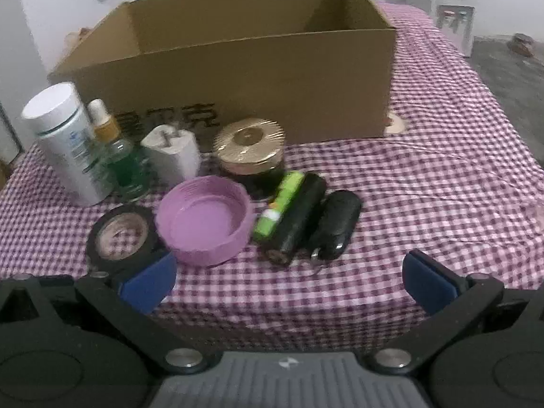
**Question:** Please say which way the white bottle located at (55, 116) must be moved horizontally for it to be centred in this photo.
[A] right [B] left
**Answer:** [A] right

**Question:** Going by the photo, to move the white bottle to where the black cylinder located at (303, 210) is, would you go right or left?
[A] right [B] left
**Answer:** [A] right

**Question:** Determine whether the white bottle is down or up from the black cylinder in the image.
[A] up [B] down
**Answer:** [A] up

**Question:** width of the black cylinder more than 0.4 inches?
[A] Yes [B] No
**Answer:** [A] Yes

